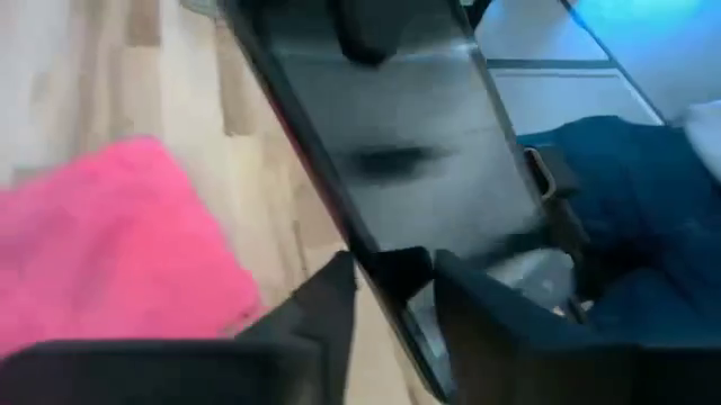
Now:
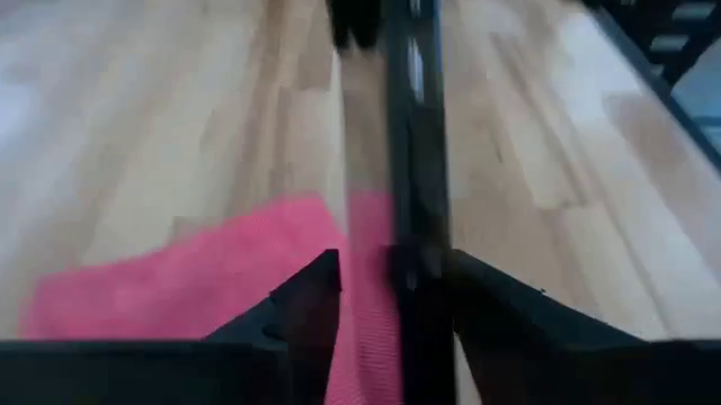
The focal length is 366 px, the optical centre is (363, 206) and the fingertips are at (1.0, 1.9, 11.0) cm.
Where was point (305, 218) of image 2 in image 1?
[145, 158]
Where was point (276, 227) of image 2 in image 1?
[119, 166]
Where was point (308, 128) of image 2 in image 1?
[144, 84]
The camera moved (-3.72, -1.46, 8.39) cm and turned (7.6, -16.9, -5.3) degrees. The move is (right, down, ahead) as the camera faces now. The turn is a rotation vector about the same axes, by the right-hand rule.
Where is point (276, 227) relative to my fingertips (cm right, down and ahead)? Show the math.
Same point in image 1: (119, 166)
Lens distortion: small
Corrected for the turn = (119, 166) rotated by (-7.6, 16.9, 5.3) degrees = (256, 202)
Shift in y = 202 - 227 = -25 px
Pixels from centre = 202 - 206 = -4 px
Depth = (focal length * move down - pixels from centre * move ahead) / shift = (366 * (-1.46) - (-4) * 8.39) / (-25) = (-534.36 - (-33.56)) / (-25) = -500.8 / (-25) = 20.0 cm
Right of the camera = (x - centre x) * depth / focal length = (276 - 363) * 20.0 / 366 = -4.8 cm
Down from the camera = (y - centre y) * depth / focal length = (227 - 206) * 20.0 / 366 = 1.1 cm
Offset = (right, down, depth) - fingertips = (-4.8, 1.1, 20.0) - (1.0, 1.9, 11.0) = (-5.8, -0.8, 9.0) cm
Between the fingers? no
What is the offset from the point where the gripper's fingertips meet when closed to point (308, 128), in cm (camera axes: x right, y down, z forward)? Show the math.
Same point in image 1: (144, 84)
Lens distortion: small, but the shift is too small to rely on once the turn is undone
Depth: about 26.4 cm
Right of the camera = (x - centre x) * depth / focal length = (308 - 363) * 26.4 / 366 = -4.0 cm
Down from the camera = (y - centre y) * depth / focal length = (128 - 206) * 26.4 / 366 = -5.6 cm
Offset = (right, down, depth) - fingertips = (-4.0, -5.6, 26.4) - (1.0, 1.9, 11.0) = (-5.0, -7.5, 15.4) cm
Between the fingers? no
